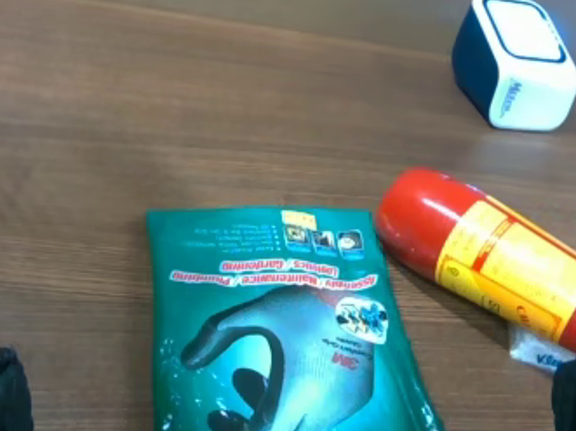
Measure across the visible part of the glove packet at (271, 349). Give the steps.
Physical size ≈ 12.6 cm
Edges: (153, 353), (409, 346)
Size in the image = sqrt((409 - 153)^2 + (353 - 346)^2) = 256 px
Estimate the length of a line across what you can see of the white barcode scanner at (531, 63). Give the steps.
Physical size ≈ 11.7 cm
Edges: (452, 56), (575, 68)
Size in the image = sqrt((575 - 452)^2 + (68 - 56)^2) = 124 px
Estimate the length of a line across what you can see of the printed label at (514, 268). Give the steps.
Physical size ≈ 5.1 cm
Edges: (491, 309), (539, 228)
Size in the image = sqrt((539 - 491)^2 + (309 - 228)^2) = 94 px
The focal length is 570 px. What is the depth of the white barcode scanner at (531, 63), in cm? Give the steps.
Depth = focal length * physical size / size in the image = 570 * 11.7 / 124 = 53.8 cm
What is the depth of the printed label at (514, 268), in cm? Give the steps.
Depth = focal length * physical size / size in the image = 570 * 5.1 / 94 = 30.9 cm
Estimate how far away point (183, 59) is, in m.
0.512
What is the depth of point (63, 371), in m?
0.256
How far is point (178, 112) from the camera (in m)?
0.444
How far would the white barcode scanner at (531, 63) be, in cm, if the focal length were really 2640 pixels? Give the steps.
Depth = focal length * physical size / size in the image = 2640 * 11.7 / 124 = 249.1 cm
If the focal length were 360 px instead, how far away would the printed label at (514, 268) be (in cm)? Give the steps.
Depth = focal length * physical size / size in the image = 360 * 5.1 / 94 = 19.5 cm
